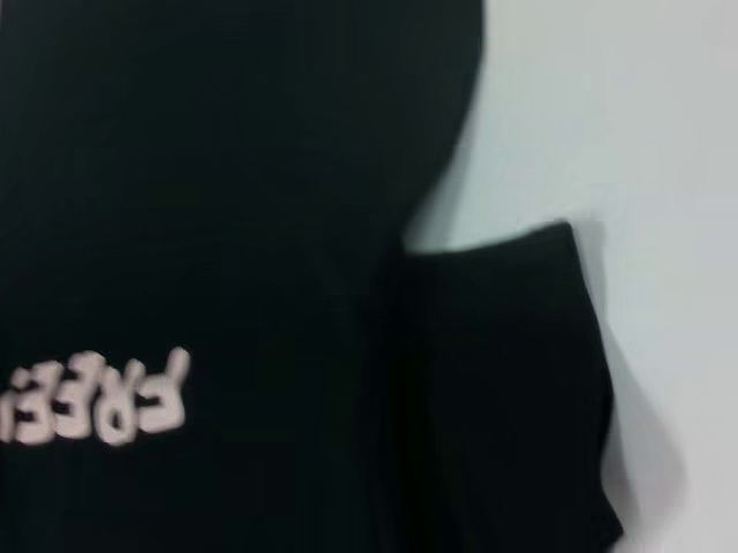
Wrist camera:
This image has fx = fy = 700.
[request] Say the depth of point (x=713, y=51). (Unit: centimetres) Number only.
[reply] 28.7
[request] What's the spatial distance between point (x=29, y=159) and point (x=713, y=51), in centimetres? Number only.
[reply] 51.0
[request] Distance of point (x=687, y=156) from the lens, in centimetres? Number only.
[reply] 28.0
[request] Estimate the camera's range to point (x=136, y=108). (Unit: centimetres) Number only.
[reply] 51.3
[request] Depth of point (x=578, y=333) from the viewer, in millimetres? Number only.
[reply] 280
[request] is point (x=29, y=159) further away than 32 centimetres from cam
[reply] Yes.
